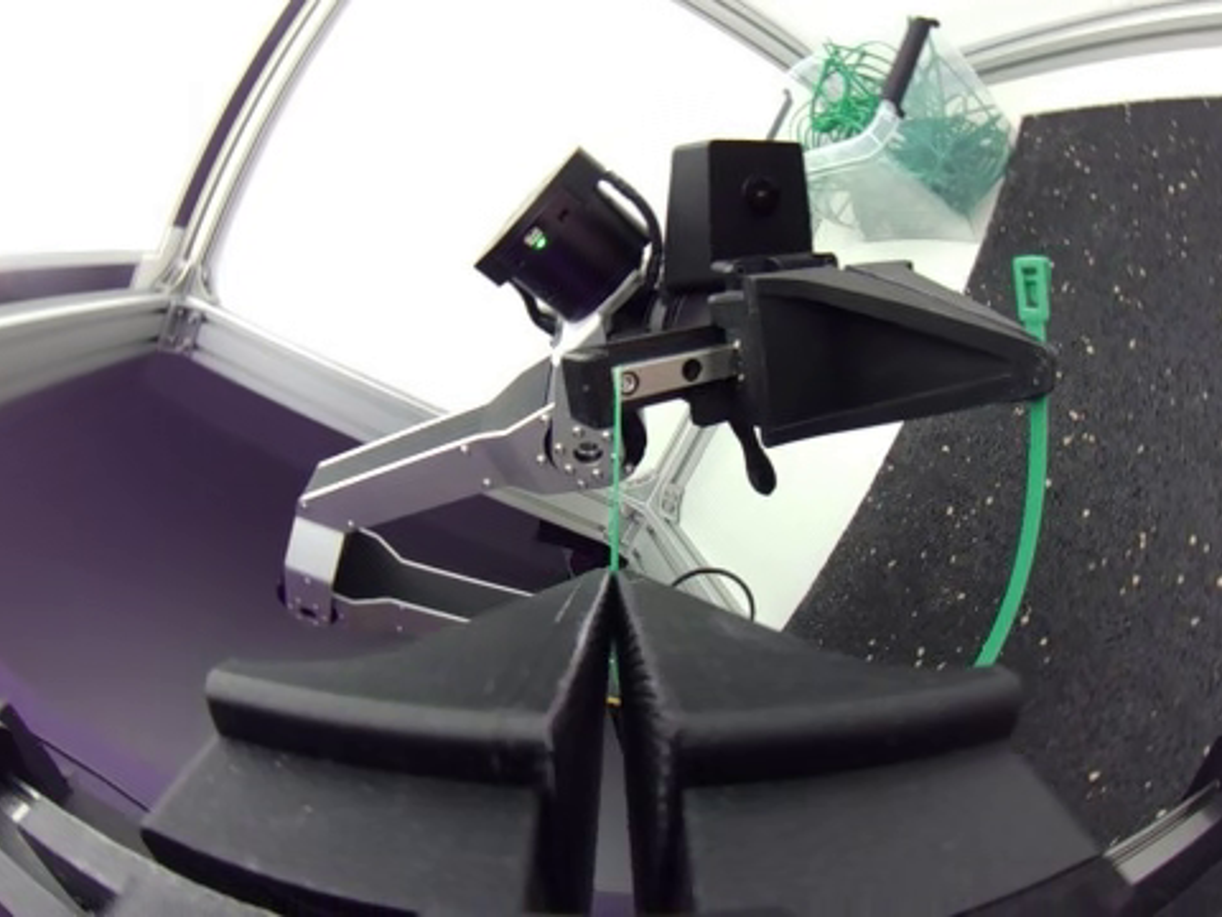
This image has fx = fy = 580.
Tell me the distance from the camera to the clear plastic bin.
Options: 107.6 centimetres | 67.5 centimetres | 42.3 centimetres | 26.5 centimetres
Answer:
42.3 centimetres
